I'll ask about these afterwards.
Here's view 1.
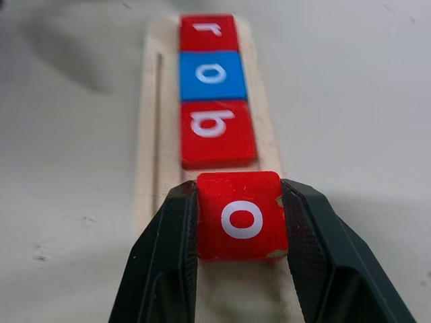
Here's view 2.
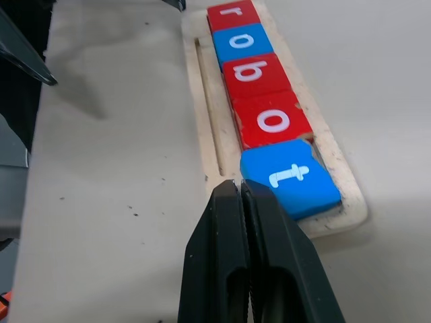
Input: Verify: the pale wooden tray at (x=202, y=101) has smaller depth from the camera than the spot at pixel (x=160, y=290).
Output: No
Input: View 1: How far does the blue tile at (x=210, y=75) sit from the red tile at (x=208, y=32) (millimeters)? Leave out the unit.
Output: 32
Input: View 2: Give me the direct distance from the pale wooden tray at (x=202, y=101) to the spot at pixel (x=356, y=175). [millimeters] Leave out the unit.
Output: 80
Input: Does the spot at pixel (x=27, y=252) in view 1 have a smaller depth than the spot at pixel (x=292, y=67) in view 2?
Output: Yes
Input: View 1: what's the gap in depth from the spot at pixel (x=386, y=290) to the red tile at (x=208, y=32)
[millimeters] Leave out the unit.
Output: 87
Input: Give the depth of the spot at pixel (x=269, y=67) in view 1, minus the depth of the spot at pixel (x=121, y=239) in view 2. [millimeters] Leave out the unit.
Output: 29
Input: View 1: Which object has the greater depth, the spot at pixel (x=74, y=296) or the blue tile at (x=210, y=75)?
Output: blue tile at (x=210, y=75)
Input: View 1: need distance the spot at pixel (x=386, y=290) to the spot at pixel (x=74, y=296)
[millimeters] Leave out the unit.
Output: 91
